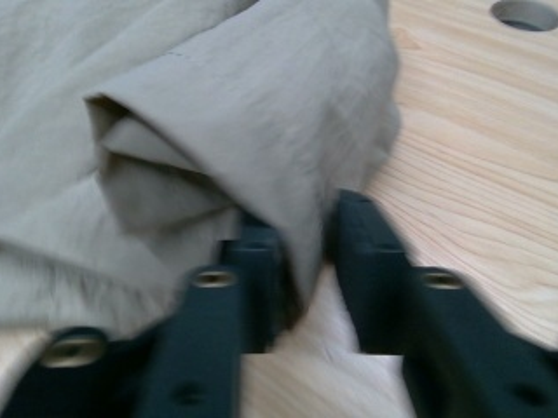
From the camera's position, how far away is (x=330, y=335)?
0.152 m

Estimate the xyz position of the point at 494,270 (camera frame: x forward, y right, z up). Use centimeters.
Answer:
(16.8, 9.5, -2.7)

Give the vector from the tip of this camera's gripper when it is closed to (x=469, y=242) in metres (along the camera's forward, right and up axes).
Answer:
(0.064, 0.081, -0.007)

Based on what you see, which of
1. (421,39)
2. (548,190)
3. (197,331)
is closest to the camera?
(197,331)

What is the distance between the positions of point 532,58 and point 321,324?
23.9cm

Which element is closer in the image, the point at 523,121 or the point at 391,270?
the point at 391,270

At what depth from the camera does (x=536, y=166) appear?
7.96 inches

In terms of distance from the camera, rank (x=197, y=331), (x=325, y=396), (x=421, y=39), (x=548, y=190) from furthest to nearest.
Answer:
(x=421, y=39) → (x=548, y=190) → (x=325, y=396) → (x=197, y=331)

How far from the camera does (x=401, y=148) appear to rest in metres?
0.211

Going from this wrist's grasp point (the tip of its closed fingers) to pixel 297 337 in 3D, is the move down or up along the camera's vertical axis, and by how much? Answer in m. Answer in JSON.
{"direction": "down", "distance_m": 0.043}

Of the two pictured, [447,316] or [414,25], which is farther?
[414,25]

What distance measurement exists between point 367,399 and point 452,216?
9.6 centimetres

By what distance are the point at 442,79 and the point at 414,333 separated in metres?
0.220

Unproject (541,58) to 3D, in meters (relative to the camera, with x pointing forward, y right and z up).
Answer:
(0.258, 0.178, 0.103)

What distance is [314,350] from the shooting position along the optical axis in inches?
5.85

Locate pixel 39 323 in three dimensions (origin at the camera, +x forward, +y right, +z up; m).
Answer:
(0.149, -0.096, -0.046)

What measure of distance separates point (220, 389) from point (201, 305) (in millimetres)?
19

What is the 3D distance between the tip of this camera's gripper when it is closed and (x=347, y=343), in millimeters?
62

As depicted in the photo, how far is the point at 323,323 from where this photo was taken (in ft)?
0.508

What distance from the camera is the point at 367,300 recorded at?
0.261ft

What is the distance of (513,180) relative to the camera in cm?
19.7

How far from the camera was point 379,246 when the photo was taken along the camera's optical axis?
0.079 m

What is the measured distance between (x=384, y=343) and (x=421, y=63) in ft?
0.745

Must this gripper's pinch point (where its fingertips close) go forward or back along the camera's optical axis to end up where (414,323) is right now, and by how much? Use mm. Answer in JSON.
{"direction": "back", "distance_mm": 42}

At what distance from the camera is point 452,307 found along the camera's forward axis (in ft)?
0.212
